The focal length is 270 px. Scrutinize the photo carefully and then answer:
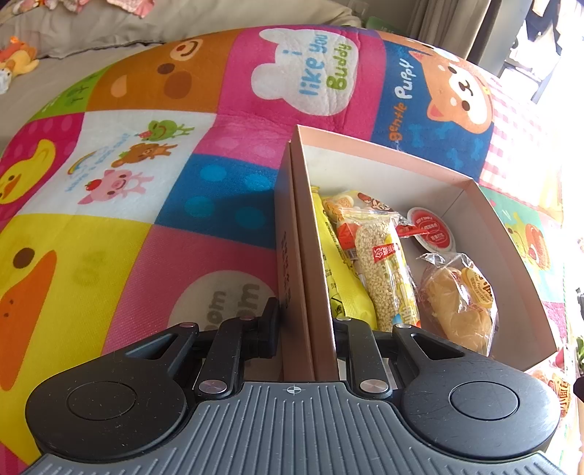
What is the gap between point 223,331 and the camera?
87mm

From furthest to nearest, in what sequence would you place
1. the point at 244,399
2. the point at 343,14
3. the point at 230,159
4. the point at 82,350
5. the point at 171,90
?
the point at 343,14 > the point at 171,90 > the point at 230,159 > the point at 82,350 > the point at 244,399

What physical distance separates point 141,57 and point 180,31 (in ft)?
2.045

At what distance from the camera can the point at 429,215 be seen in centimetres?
25.7

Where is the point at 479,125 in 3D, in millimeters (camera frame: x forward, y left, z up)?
(321, -279, 178)

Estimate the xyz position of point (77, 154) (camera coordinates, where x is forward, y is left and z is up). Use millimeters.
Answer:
(259, 284, 114)

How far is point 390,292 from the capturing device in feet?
0.501

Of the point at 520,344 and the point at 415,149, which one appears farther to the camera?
the point at 415,149

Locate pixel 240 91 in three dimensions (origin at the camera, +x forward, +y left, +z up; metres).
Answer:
(0.295, 0.067, 0.184)

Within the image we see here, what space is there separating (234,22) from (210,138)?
72.0 cm

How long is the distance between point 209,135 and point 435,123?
0.297 metres

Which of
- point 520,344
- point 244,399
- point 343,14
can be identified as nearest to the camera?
point 244,399

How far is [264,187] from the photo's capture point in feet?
0.770

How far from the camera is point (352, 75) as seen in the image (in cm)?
29.4

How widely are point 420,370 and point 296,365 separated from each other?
0.055 meters

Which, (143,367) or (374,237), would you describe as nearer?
(143,367)

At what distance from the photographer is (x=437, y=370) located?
62 mm

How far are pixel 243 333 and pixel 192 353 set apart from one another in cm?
2.0

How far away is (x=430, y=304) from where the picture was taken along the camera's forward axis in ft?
0.539

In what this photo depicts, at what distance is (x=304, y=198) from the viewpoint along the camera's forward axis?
0.138 m

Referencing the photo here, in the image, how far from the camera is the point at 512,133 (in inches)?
12.87

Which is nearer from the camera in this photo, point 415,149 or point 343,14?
point 415,149

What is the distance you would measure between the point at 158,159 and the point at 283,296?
0.191 meters
